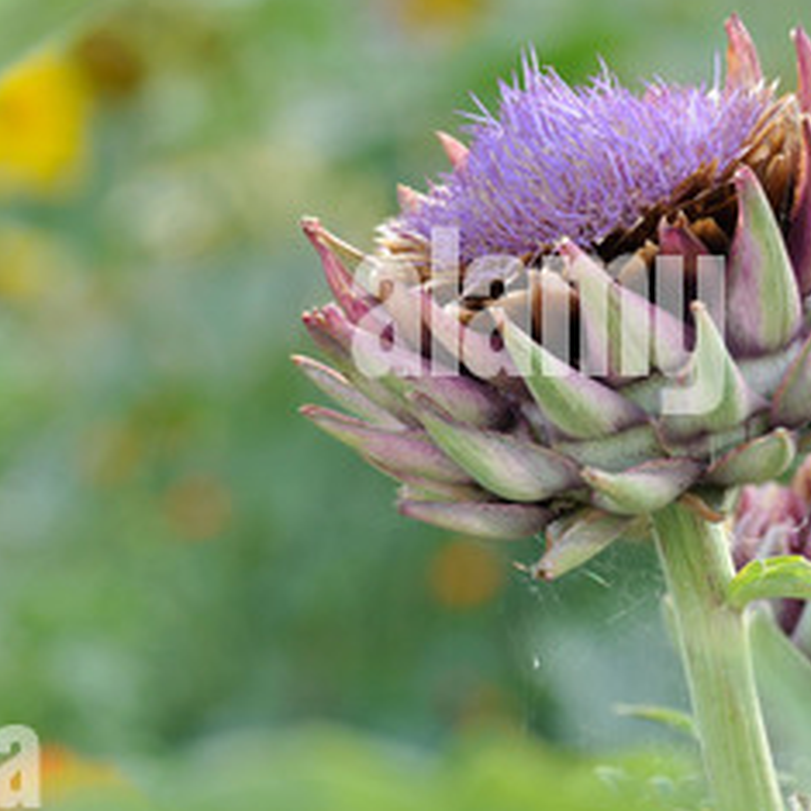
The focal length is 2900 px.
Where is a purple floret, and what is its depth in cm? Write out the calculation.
Pixel: (578, 160)
Opposite edges: (395, 226), (767, 98)
Size in pixels = sqrt((767 - 395)**2 + (226 - 98)**2) = 393 px
Physical size ~ 7.2 cm
Depth = focal length * physical size / size in pixels = 2900 * 7.2 / 393 = 53.1 cm
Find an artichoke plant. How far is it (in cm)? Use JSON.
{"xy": [622, 301], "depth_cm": 50.2}
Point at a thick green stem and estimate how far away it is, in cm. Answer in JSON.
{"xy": [719, 674], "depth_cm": 50.5}
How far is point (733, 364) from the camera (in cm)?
50.7
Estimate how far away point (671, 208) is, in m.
0.519
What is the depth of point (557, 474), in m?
0.512
